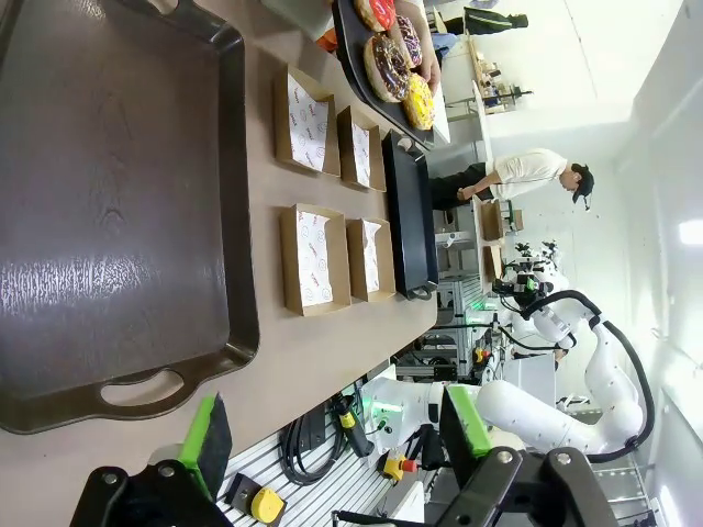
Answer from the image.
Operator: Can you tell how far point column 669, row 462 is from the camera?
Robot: Its depth is about 234.5 centimeters.
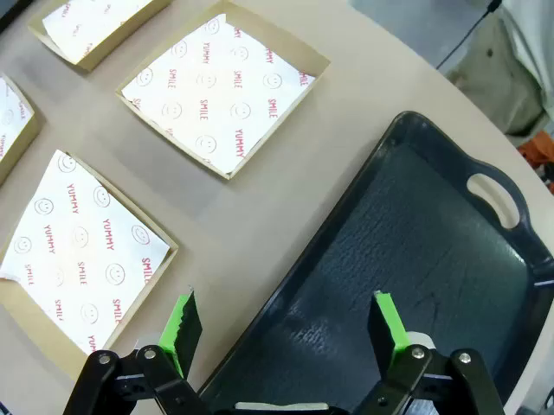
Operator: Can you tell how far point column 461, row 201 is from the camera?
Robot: Its depth is about 28.3 centimeters.
